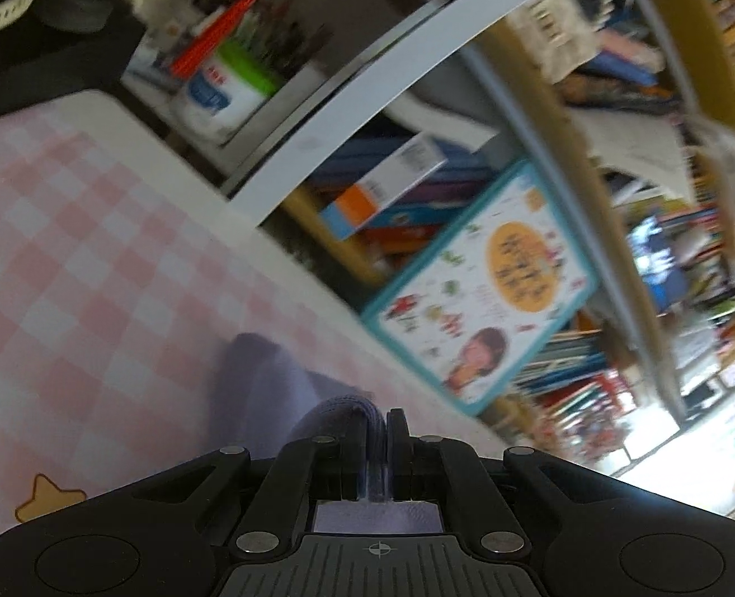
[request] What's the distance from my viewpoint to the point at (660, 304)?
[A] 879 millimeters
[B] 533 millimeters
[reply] B
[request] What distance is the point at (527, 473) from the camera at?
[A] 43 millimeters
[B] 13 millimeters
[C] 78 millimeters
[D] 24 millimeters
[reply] C
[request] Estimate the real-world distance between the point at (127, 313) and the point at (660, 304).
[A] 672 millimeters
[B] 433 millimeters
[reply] A
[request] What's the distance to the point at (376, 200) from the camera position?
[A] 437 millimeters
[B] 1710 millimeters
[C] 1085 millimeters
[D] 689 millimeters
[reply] A
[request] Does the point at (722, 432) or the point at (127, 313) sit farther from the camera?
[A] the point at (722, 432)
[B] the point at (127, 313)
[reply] A
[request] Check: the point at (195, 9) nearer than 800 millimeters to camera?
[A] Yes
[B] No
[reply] A
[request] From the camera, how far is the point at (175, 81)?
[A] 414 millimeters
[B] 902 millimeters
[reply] A
